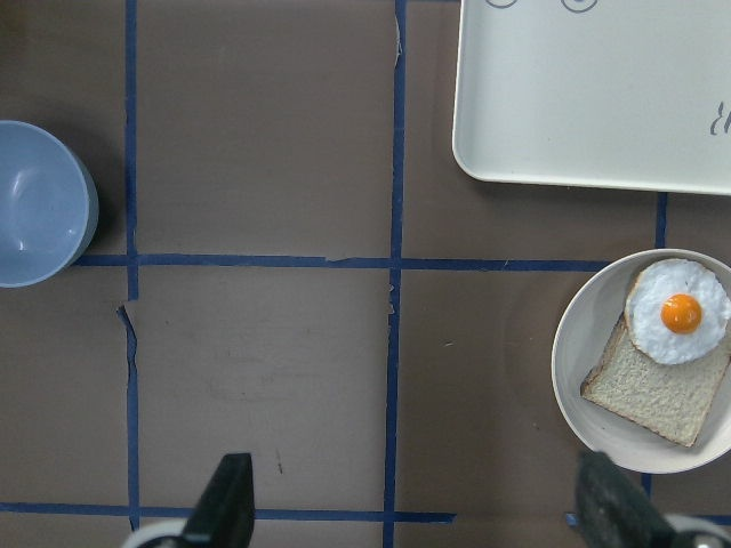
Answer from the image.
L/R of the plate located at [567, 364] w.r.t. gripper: Right
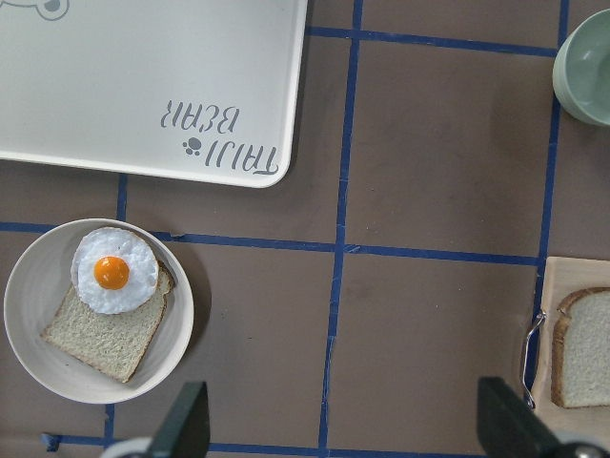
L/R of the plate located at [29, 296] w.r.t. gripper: Left
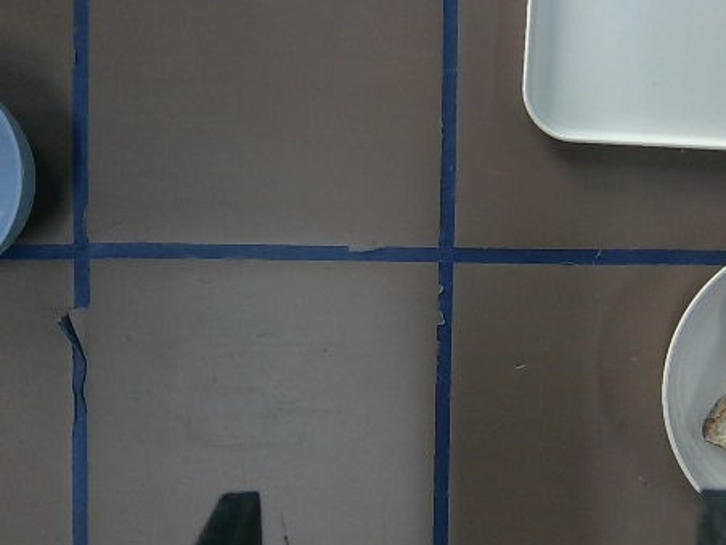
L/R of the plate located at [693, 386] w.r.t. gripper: Right
